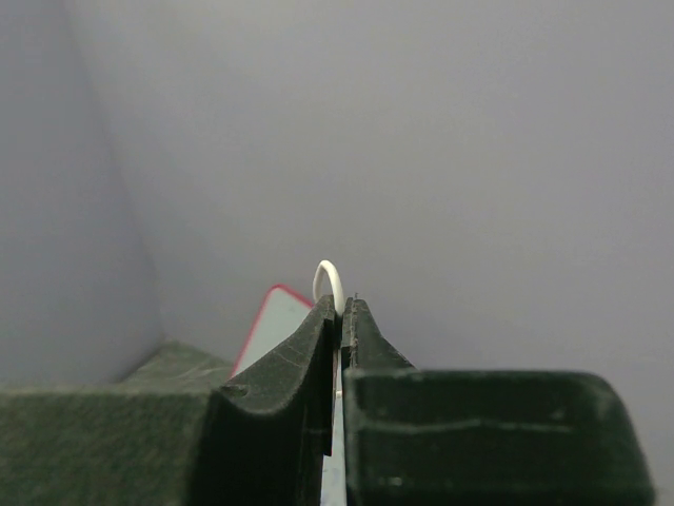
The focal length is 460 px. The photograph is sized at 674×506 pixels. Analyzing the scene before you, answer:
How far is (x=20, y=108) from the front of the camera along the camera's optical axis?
69.7 cm

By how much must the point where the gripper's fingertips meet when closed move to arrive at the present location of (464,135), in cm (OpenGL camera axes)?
(14.2, 15.0, -35.7)

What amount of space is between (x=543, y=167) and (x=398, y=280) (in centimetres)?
25.7

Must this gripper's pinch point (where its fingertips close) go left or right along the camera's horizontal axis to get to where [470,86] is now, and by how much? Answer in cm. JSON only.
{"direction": "right", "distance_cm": 14.0}

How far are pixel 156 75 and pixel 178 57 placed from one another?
0.06 m

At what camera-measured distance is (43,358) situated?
0.82m

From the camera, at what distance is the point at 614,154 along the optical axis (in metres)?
0.44

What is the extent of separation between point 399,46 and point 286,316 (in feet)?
1.39

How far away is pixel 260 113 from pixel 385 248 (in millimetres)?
256

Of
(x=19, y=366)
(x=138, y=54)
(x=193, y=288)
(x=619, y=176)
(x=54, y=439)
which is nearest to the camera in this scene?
(x=54, y=439)

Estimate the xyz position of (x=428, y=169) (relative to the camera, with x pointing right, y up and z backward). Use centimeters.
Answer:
(11.1, 10.2, -54.9)

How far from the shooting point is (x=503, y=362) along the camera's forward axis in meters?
0.62

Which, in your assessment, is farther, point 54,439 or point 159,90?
point 159,90

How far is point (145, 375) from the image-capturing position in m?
0.95

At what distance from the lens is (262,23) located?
1.870ft

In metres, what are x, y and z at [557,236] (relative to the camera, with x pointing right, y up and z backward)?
(0.251, 0.018, -0.505)

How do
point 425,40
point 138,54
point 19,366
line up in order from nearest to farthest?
point 425,40 < point 138,54 < point 19,366

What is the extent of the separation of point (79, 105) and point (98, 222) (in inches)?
8.05

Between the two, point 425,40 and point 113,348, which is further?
point 113,348

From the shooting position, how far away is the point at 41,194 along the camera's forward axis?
0.75 m

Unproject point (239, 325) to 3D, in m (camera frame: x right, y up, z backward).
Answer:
(-0.189, -0.141, -0.905)

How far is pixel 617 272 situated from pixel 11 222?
2.777ft

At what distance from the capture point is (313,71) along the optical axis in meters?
0.57

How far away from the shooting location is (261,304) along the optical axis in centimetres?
84.1

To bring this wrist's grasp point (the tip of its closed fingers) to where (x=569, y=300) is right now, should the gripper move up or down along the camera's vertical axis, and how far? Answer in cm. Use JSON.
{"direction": "down", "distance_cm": 4.0}

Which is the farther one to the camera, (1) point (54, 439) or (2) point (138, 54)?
(2) point (138, 54)

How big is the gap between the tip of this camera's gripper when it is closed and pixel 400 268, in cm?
49.9
